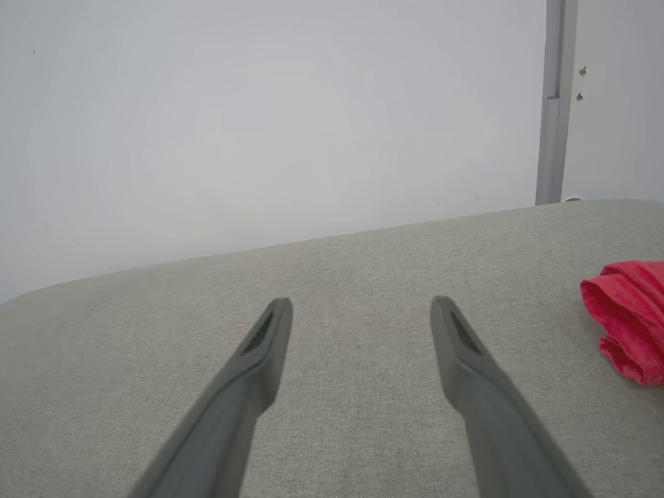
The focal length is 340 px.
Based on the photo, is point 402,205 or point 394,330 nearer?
point 394,330

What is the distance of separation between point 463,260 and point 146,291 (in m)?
0.401

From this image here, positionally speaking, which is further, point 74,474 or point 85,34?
point 85,34

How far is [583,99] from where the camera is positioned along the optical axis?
0.515 metres

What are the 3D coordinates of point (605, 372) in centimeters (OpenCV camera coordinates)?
(17.9, 8.1, 20.8)

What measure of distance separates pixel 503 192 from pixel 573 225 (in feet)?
0.844

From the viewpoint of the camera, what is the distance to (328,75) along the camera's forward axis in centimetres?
53.5

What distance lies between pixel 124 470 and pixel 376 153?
0.528 metres

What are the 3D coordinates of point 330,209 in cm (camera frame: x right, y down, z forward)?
(-0.2, -7.6, 65.6)

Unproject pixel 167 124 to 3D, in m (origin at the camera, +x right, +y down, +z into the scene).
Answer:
(-0.281, -0.212, 0.593)

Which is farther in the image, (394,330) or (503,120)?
(503,120)

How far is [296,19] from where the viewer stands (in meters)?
0.500

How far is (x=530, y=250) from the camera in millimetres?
334

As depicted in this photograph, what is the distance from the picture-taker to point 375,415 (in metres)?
0.228

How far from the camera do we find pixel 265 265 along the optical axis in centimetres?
43.9

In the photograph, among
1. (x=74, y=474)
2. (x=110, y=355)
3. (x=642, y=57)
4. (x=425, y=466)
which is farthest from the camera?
(x=642, y=57)

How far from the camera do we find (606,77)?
489 millimetres

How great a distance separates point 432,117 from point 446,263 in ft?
1.028

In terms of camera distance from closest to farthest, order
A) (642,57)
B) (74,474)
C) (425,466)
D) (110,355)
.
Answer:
(425,466), (74,474), (110,355), (642,57)

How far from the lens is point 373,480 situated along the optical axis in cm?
19.9

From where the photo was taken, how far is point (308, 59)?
52.6cm

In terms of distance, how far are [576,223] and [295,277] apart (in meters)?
0.325

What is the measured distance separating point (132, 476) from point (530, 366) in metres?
0.287
